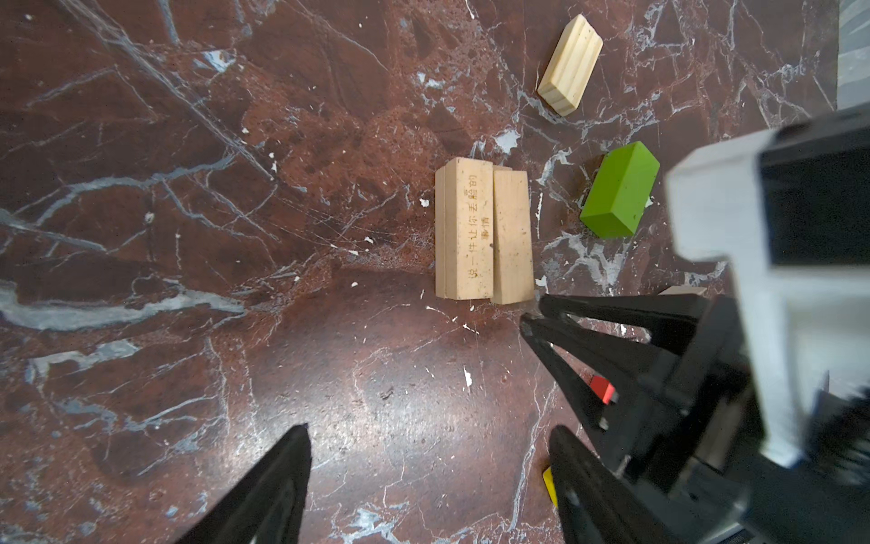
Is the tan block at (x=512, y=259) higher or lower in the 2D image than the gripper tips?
Higher
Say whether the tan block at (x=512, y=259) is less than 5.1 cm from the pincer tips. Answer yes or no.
No
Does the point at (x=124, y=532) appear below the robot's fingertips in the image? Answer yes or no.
Yes
